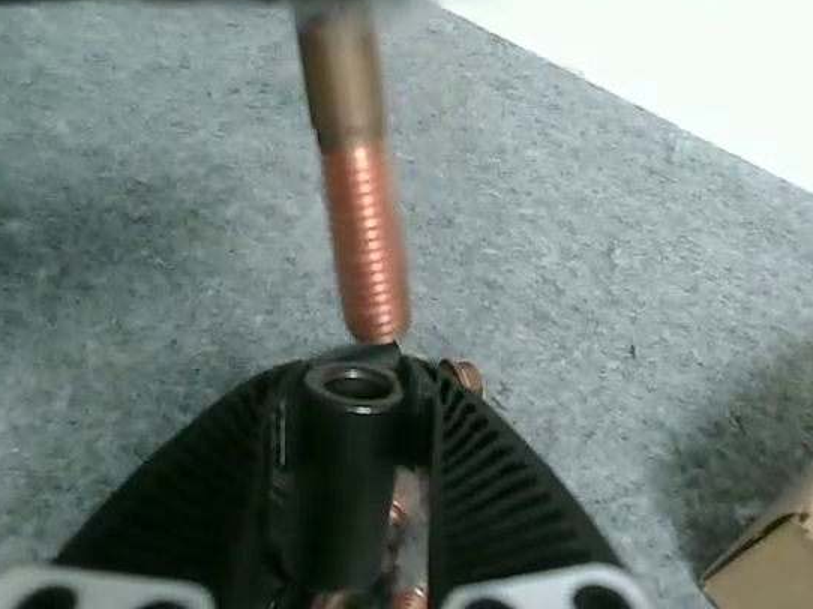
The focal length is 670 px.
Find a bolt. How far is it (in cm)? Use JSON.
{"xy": [357, 234], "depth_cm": 9.4}
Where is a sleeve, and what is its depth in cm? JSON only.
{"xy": [347, 467], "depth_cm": 10.6}
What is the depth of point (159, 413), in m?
0.216
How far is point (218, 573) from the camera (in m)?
0.076
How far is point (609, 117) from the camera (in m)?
0.426
